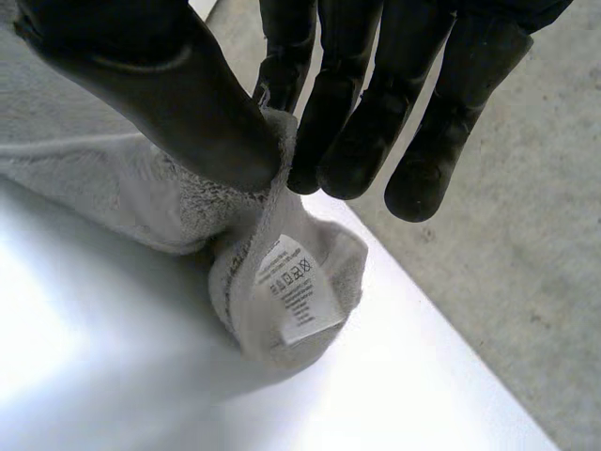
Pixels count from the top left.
Prompt: How distant is the spot at pixel (416, 291) from the spot at pixel (444, 427) (inches)? A rough figure will do.
Response: Close to 9 in.

Prompt: Does the spot at pixel (458, 179) appear closer to the camera than the spot at pixel (444, 427) in this picture? Yes or no?
Response: No.

Prompt: The spot at pixel (525, 220) — depth (inches)? A rough figure will do.
Response: 22 in from the camera.

Prompt: Distance from the spot at pixel (525, 220) to the spot at pixel (522, 315) (inches)? A rough figure will do.
Response: Around 6 in.

